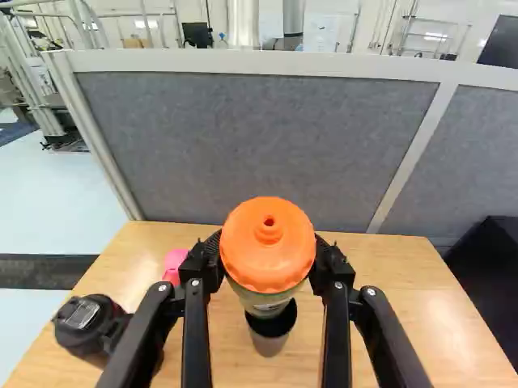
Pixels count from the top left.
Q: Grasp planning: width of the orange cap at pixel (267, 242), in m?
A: 0.066
